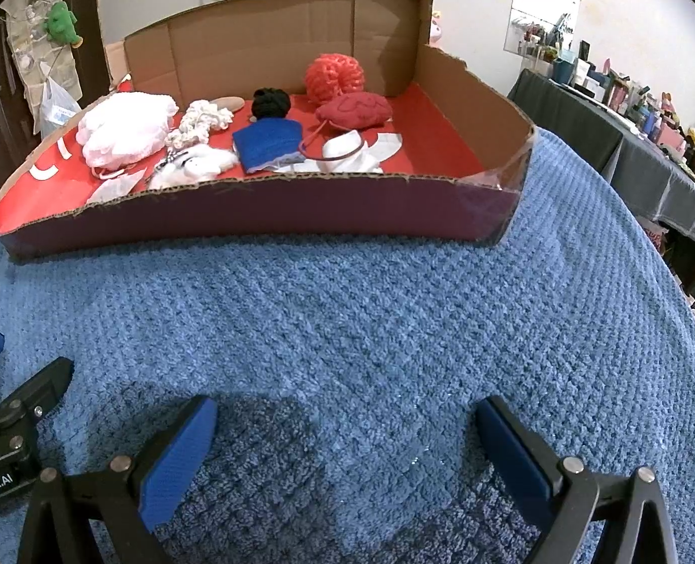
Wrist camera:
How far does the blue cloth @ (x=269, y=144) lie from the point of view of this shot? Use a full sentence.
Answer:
Along the camera's viewing axis, the blue cloth @ (x=269, y=144) is 194 millimeters out.
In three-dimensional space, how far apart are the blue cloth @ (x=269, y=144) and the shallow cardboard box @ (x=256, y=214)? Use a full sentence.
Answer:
The Euclidean distance from the blue cloth @ (x=269, y=144) to the shallow cardboard box @ (x=256, y=214) measures 91 millimeters.
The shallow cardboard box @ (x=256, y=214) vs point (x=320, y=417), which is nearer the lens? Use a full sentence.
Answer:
The nearer to the camera, of the shallow cardboard box @ (x=256, y=214) and point (x=320, y=417), is point (x=320, y=417).
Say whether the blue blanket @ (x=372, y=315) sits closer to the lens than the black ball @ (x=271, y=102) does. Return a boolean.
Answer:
true
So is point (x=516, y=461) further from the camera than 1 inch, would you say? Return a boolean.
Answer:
true
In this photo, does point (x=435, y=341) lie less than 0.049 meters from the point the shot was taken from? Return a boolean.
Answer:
false
